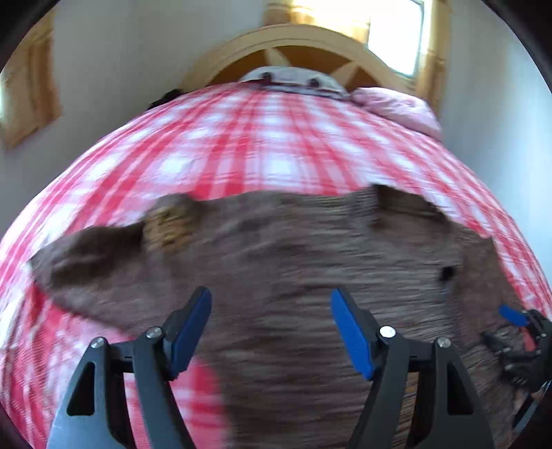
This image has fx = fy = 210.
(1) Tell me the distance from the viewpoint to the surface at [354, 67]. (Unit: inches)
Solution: 42in
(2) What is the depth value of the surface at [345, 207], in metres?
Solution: 0.23m
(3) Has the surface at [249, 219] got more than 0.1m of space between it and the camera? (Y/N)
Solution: Y
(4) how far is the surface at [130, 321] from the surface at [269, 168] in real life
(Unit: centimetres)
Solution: 26cm
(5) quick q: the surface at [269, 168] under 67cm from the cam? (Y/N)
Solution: Y
